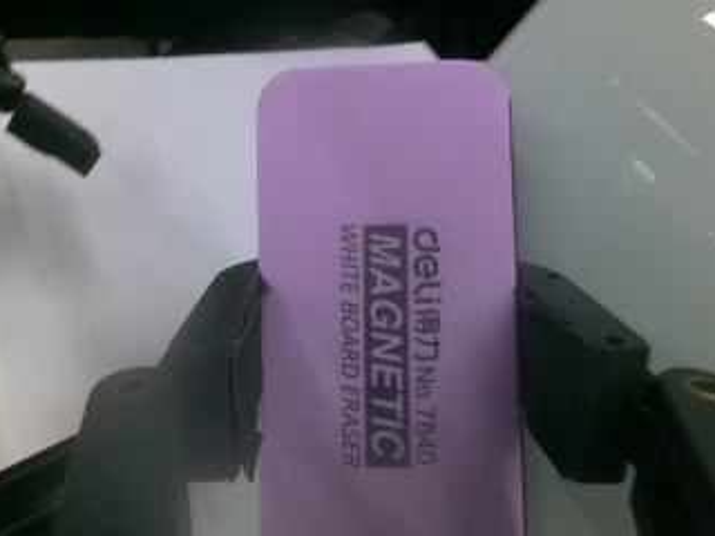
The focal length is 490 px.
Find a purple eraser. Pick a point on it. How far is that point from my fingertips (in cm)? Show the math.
Where the fingertips would meet: at (379, 295), depth ≈ 11.2 cm
Purple eraser: at (389, 454), depth ≈ 8.2 cm
Ahead = object depth - fingertip depth = 8.2 - 11.2 = -3.0 cm
Right of the fingertips ≈ -0.1 cm
Down from the fingertips ≈ 2.5 cm
Straight-line distance = sqrt(ahead^2 + right^2 + down^2) = sqrt((-3.0)^2 + (-0.1)^2 + 2.5^2) = 3.9 cm
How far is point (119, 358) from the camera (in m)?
0.245
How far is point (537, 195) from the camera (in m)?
0.123
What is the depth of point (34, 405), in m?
0.224
